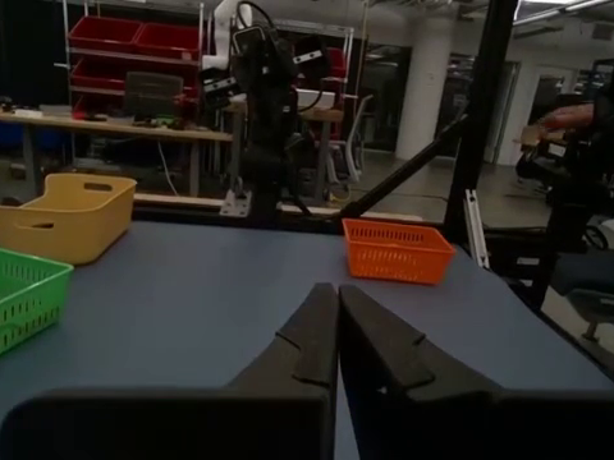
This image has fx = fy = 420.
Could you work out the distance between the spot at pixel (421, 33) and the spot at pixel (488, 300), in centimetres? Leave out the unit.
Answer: 473.1
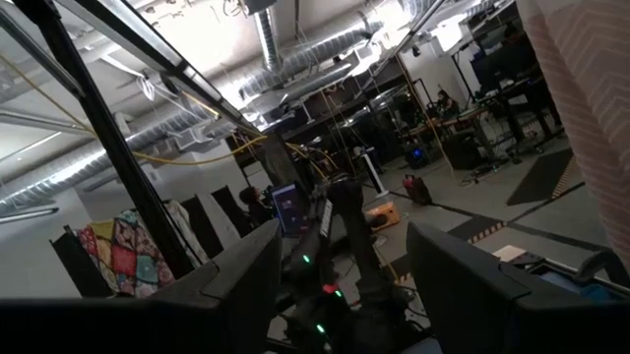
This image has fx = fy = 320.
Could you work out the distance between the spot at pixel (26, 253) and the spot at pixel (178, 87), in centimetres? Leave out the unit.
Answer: 334.4
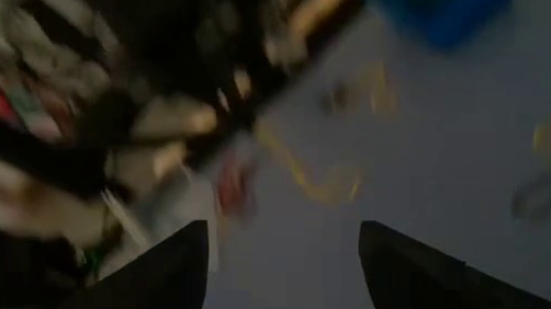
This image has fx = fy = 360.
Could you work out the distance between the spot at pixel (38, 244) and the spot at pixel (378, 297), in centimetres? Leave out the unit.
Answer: 83.6
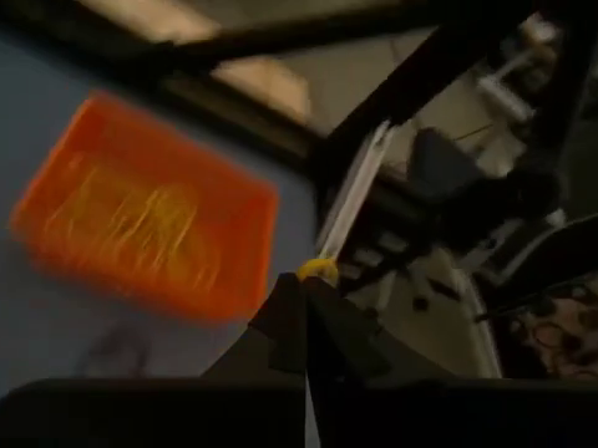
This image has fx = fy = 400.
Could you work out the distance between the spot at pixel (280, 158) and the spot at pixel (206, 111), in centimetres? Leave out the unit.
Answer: 9.4
